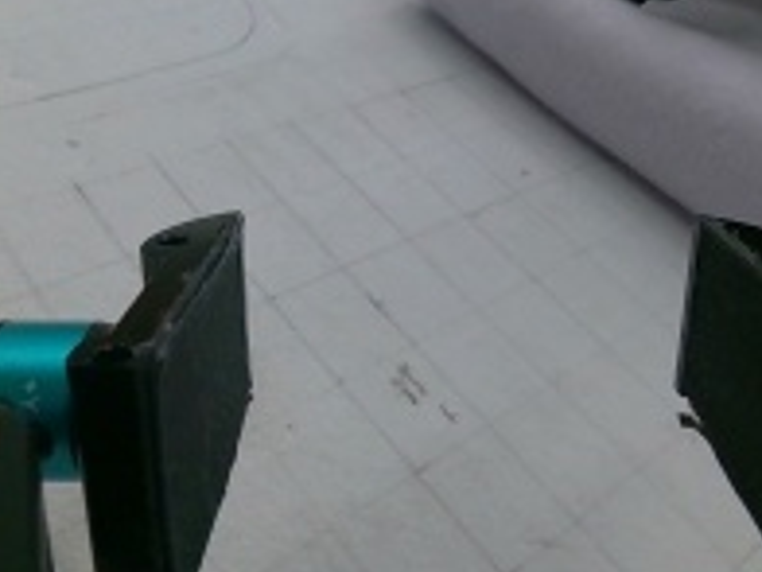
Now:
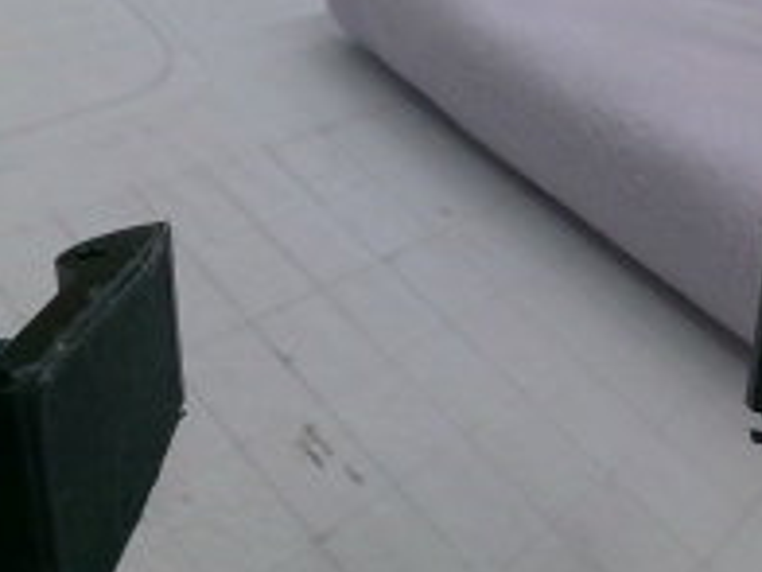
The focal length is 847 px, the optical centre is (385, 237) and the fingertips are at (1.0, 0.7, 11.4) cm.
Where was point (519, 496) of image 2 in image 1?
[605, 440]
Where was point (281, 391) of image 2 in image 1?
[376, 332]
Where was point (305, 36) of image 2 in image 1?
[383, 3]
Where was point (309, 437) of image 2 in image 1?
[404, 376]
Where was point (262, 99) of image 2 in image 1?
[344, 60]
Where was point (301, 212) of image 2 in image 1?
[386, 167]
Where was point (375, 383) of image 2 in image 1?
[464, 329]
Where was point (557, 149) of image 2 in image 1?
[636, 117]
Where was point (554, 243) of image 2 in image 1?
[629, 208]
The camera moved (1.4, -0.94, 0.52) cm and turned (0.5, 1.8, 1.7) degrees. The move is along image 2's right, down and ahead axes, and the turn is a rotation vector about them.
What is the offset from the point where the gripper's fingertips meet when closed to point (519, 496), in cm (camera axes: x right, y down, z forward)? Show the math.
Match in image 1: (605, 440)
Lens distortion: small
Corrected for the turn = (605, 440) rotated by (-0.5, -1.8, -1.7) degrees = (583, 440)
Shift in x = 583 - 519 = 64 px
Pixels from centre = 583 - 385 = 198 px
Depth = (focal length × move right - pixels from centre × move ahead) / shift = (847 × 1.4 - 198 × 0.52) / 64 = (1185.8 - 102.96) / 64 = 1082.84 / 64 = 16.9 cm
Right of the camera = (x - centre x) × depth / focal length = (519 - 385) × 16.9 / 847 = 2.7 cm
Down from the camera = (y - centre y) × depth / focal length = (496 - 237) × 16.9 / 847 = 5.2 cm
Offset = (right, down, depth) - fingertips = (2.7, 5.2, 16.9) - (1.0, 0.7, 11.4) = (1.7, 4.5, 5.5) cm
If I closed now, would that point be between the fingertips? no
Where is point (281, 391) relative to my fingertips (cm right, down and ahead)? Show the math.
Match in image 1: (376, 332)
Lens distortion: small
Corrected for the turn = (376, 332) rotated by (-0.5, -1.8, -1.7) degrees = (352, 340)
Shift in x = 352 - 281 = 71 px
Pixels from centre = 352 - 385 = -33 px
Depth = (focal length × move right - pixels from centre × move ahead) / shift = (847 × 1.4 - (-33) × 0.52) / 71 = (1185.8 - (-17.16)) / 71 = 1202.96 / 71 = 16.9 cm
Right of the camera = (x - centre x) × depth / focal length = (281 - 385) × 16.9 / 847 = -2.1 cm
Down from the camera = (y - centre y) × depth / focal length = (391 - 237) × 16.9 / 847 = 3.1 cm
Offset = (right, down, depth) - fingertips = (-2.1, 3.1, 16.9) - (1.0, 0.7, 11.4) = (-3.1, 2.4, 5.5) cm
If I closed now, would that point be between the fingertips? no
